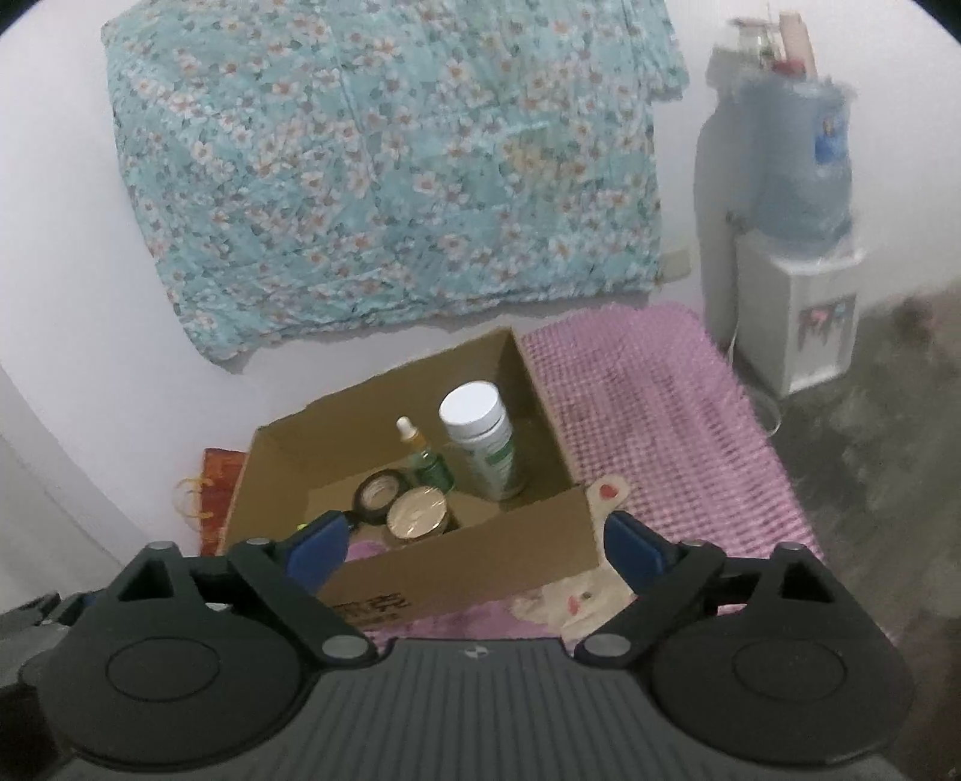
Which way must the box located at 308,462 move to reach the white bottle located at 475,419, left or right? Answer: Right
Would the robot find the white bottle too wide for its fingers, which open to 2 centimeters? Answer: Yes
